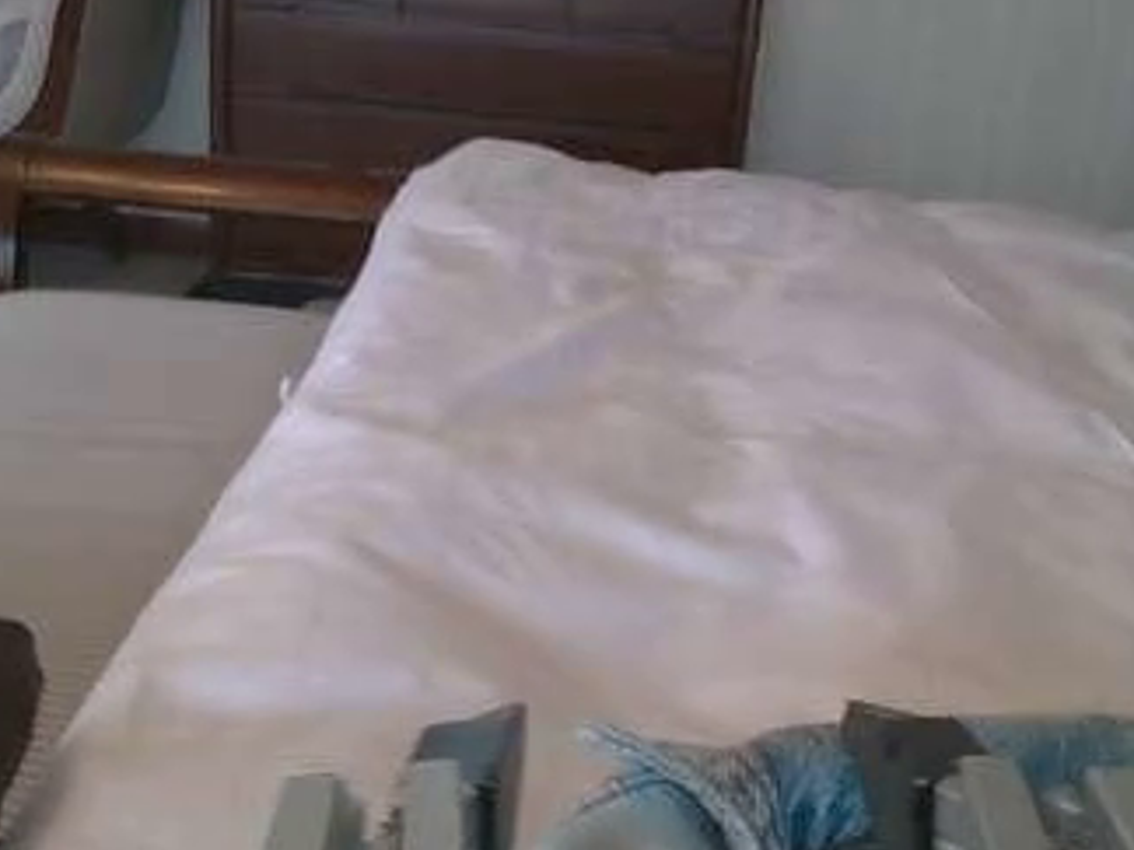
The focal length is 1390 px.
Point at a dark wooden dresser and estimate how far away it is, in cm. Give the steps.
Pixel: (390, 33)
Edges: (216, 29), (754, 59)
Apparent size = sqrt((754 - 216)**2 + (59 - 29)**2) = 539 px
Actual size ~ 113.5 cm
Distance from the camera = focal length * actual size / apparent size = 1390 * 113.5 / 539 = 292.7 cm
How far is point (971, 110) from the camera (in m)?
3.49
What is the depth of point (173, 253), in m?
3.29
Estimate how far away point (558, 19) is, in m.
2.92
